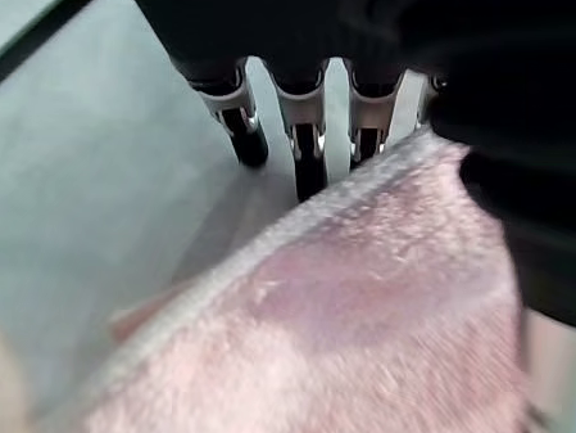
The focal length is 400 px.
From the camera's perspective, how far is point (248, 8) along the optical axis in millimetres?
64

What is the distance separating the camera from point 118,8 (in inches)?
5.32

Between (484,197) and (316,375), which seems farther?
(316,375)

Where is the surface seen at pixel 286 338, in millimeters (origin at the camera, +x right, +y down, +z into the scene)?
(0, 34, 111)

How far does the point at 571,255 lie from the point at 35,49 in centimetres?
15.4

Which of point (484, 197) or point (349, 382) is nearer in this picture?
point (484, 197)

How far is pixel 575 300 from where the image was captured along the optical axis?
2.17 inches

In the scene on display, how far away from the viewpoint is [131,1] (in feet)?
0.44

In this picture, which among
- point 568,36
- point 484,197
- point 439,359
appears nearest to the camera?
point 568,36

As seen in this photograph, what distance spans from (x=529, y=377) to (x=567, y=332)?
0.02 m

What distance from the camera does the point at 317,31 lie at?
66 millimetres

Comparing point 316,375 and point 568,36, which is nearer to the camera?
point 568,36

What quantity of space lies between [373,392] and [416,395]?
0.039 ft

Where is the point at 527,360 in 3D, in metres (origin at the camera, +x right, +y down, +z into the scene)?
(0.045, 0.027, 0.069)

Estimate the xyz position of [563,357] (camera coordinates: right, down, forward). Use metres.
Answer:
(0.045, 0.023, 0.060)

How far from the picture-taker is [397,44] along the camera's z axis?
0.06 m

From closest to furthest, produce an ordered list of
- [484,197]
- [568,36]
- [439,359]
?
[568,36] < [484,197] < [439,359]

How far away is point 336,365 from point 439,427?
3.3cm

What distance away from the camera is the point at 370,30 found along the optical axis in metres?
0.06

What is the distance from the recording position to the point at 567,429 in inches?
2.59

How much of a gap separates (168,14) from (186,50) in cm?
1.0

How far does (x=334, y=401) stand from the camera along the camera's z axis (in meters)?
0.11
